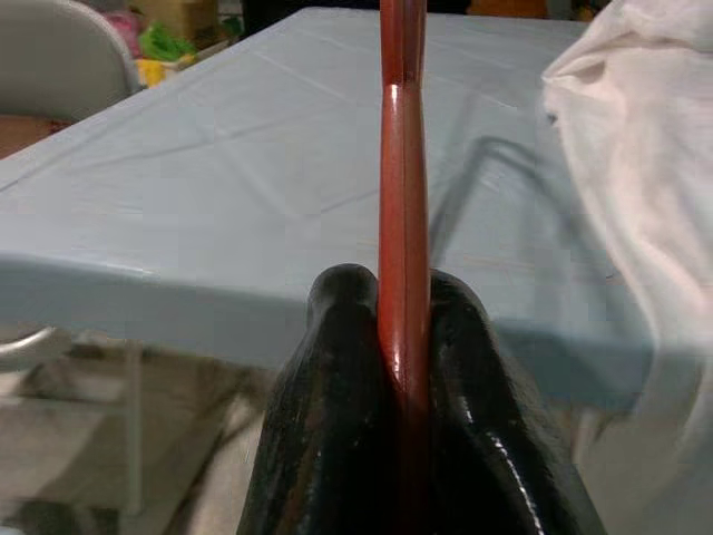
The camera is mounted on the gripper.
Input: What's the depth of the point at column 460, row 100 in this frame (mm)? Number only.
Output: 356
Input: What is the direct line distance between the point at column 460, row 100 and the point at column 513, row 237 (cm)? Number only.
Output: 20.0
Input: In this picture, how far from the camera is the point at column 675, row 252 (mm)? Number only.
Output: 192
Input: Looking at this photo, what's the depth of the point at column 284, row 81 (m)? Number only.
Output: 0.376
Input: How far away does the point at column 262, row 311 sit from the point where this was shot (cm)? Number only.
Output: 17.3
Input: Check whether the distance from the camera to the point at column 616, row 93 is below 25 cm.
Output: no
